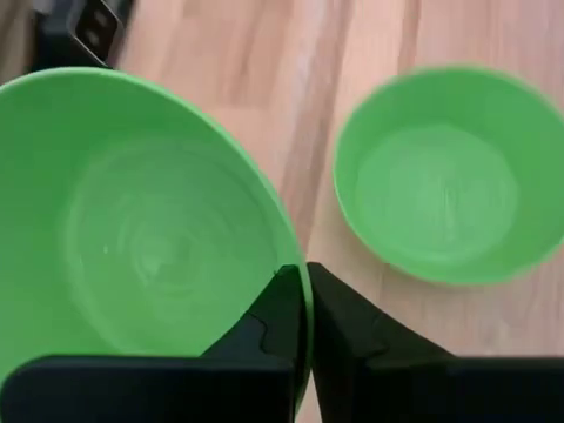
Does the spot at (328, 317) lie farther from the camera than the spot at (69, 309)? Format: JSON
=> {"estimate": false}
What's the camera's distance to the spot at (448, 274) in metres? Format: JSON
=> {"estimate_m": 0.202}
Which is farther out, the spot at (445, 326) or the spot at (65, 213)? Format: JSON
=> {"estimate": "spot at (445, 326)"}
